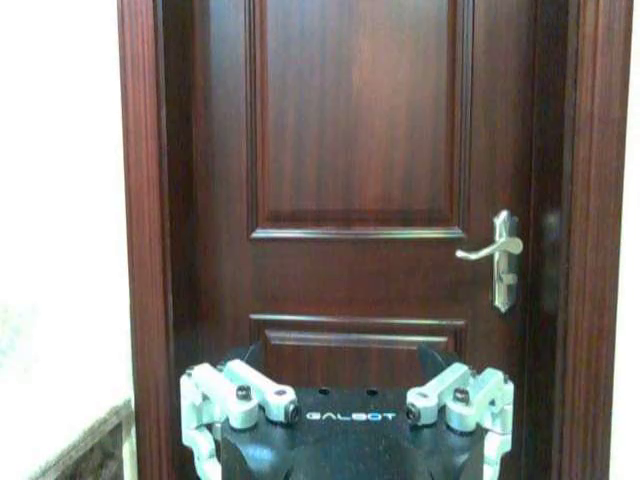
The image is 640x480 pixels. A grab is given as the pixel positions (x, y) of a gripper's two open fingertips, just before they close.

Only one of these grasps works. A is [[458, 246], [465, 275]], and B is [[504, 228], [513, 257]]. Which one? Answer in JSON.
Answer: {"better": "B", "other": "off_balance"}

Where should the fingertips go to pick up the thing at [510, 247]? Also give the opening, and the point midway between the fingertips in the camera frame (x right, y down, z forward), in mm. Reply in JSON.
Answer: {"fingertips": [[483, 236], [484, 259]], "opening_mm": 33, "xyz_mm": [300, 7, 611]}

